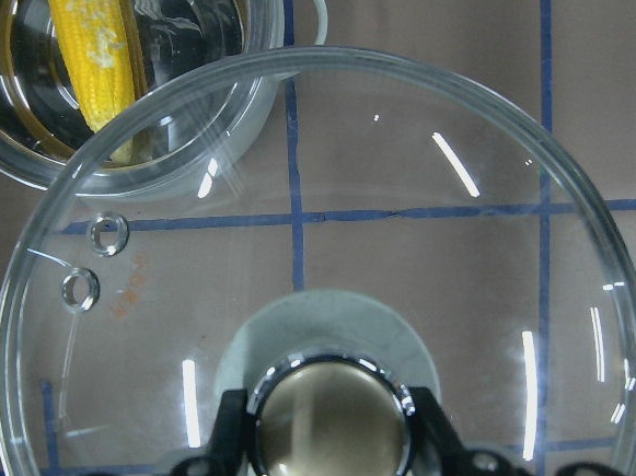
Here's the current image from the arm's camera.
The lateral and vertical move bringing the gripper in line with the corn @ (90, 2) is 0.163 m left and 0.207 m up.
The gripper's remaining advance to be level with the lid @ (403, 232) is 0.322 m.
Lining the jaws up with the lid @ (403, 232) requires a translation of 0.095 m right and 0.023 m up.
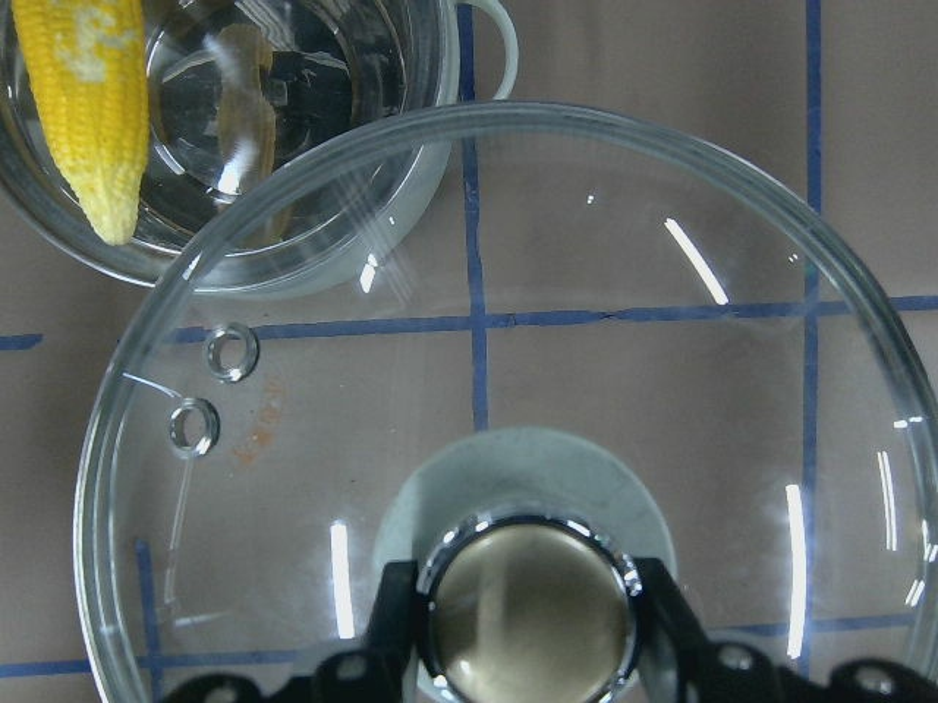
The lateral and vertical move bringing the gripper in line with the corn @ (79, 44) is 0.193 m left and 0.182 m up.
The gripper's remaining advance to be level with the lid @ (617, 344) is 0.321 m.
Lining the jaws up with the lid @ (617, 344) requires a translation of 0.089 m right and 0.027 m up.
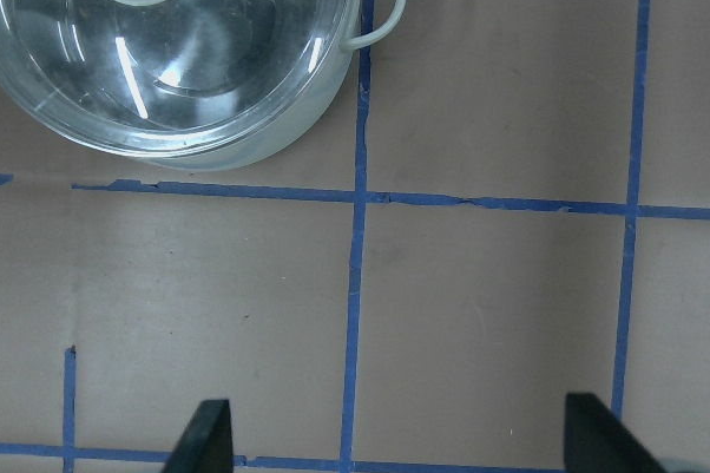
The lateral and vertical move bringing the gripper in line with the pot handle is 0.015 m left and 0.145 m up.
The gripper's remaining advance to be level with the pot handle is 0.228 m.
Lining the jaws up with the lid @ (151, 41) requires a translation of 0.157 m left and 0.151 m up.
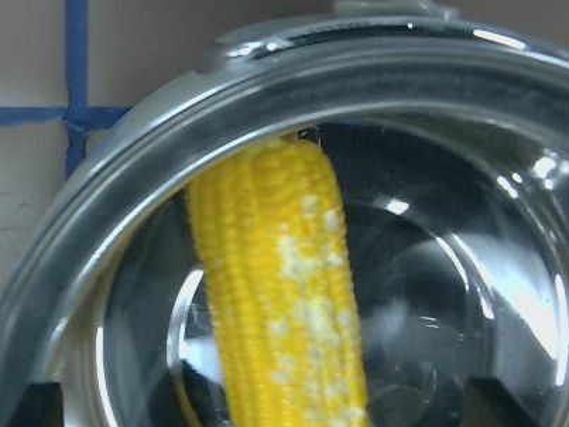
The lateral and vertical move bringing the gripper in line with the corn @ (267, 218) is 0.006 m right and 0.035 m up.
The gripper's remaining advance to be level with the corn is 0.047 m.
